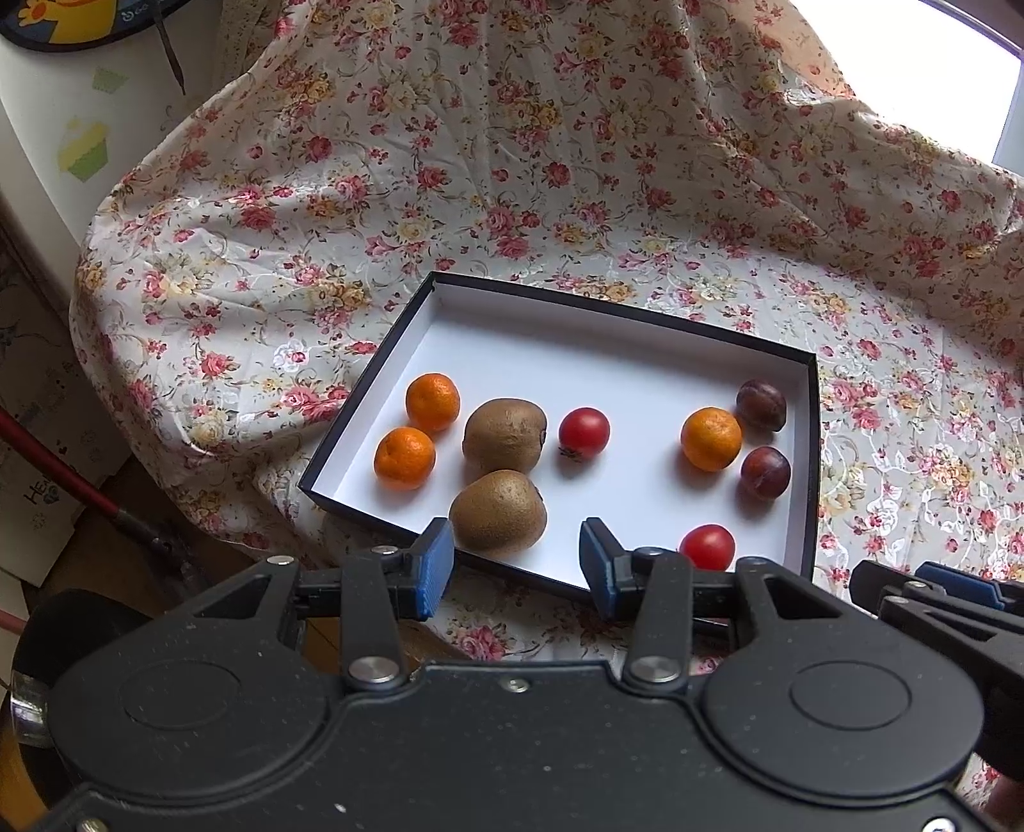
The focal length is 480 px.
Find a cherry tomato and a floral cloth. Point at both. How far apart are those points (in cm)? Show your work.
Cherry tomato: pixel (584, 431), depth ≈ 30.2 cm
Floral cloth: pixel (684, 157), depth ≈ 41.3 cm
Gap across the image ≈ 30.0 cm
Depth gap = 41.3 - 30.2 = 11.1 cm
Distance = sqrt(gap across the image^2 + depth gap^2) = sqrt(30.0^2 + 11.1^2) = 32.0 cm
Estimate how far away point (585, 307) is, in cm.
35.5
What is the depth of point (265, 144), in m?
0.313
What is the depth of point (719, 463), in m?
0.286
